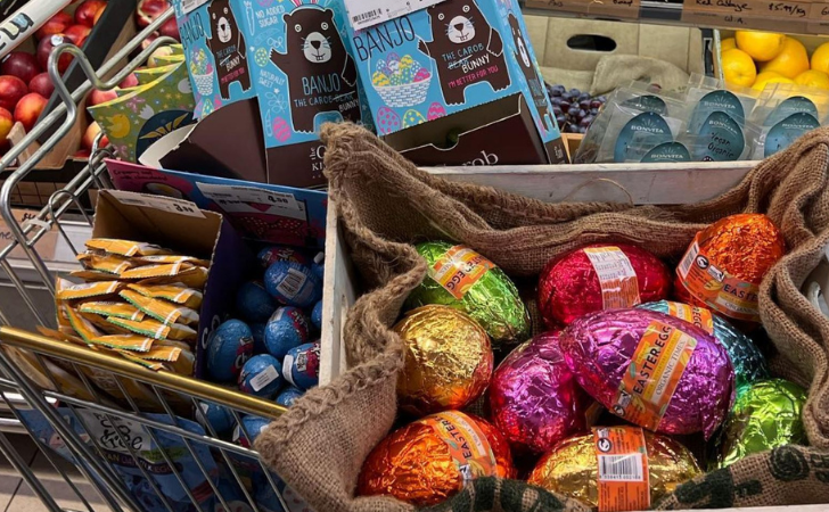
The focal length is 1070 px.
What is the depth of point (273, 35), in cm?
93.7
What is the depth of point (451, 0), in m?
0.895
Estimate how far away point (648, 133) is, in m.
0.990
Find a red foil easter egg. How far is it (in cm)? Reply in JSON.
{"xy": [599, 281], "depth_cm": 83.4}
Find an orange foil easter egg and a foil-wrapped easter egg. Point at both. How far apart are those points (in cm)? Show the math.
Orange foil easter egg: at (435, 459), depth ≈ 72.8 cm
Foil-wrapped easter egg: at (651, 369), depth ≈ 74.2 cm
Gap across the image ≈ 16.2 cm
Depth gap = 74.2 - 72.8 = 1.4 cm
Straight-line distance = √(gap across the image² + depth gap²) = √(16.2² + 1.4²) = 16.3 cm
